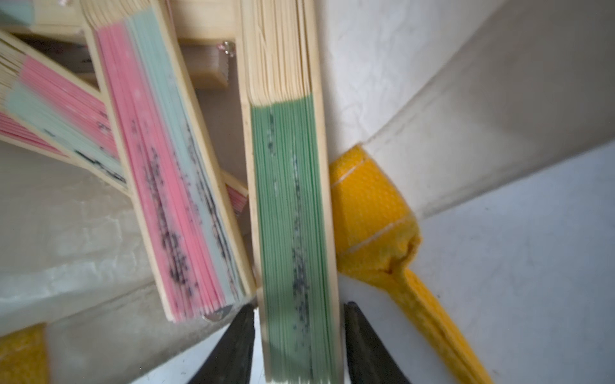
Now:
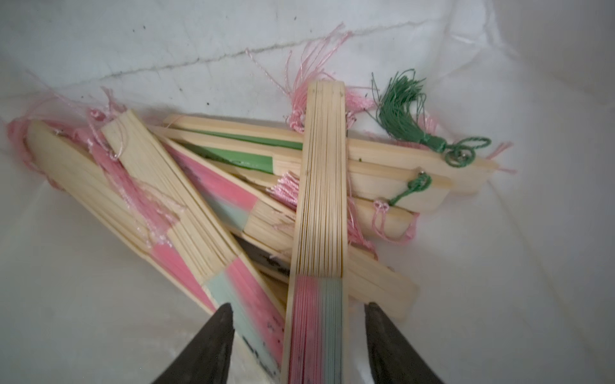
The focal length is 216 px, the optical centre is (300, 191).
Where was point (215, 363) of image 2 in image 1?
on the gripper
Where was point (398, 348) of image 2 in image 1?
on the gripper
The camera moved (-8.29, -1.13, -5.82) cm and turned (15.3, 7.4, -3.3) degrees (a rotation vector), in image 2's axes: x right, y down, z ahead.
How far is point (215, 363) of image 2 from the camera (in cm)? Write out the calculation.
Match in image 1: it moves with the camera, so can't triangulate
Estimated depth ≈ 7.6 cm
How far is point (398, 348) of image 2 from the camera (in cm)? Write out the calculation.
Match in image 1: it moves with the camera, so can't triangulate
Estimated depth ≈ 6.8 cm
